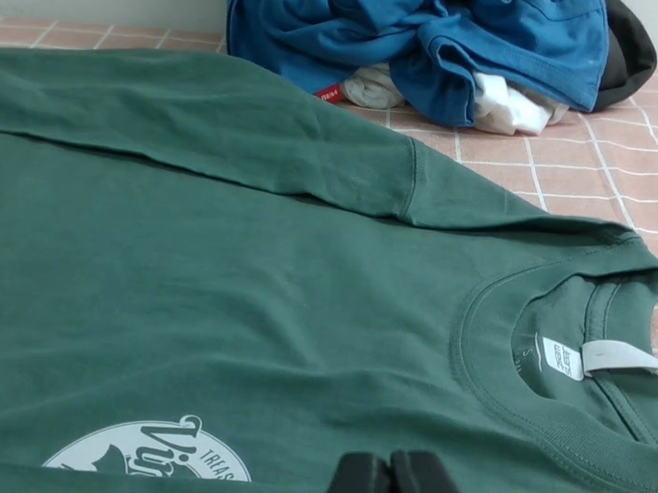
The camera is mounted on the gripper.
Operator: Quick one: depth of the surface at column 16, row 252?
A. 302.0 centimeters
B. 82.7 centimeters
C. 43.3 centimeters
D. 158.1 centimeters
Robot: C.
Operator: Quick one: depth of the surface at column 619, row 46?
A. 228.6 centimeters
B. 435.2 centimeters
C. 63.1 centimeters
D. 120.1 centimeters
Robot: C.
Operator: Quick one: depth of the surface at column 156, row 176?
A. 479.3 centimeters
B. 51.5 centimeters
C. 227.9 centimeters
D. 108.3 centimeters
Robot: B.
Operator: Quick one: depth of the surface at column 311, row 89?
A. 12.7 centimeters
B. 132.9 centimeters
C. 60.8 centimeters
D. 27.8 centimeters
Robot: C.
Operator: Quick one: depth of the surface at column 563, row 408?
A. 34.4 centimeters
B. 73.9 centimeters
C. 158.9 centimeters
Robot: A.
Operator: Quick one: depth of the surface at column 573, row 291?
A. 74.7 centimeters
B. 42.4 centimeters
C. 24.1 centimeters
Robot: B.
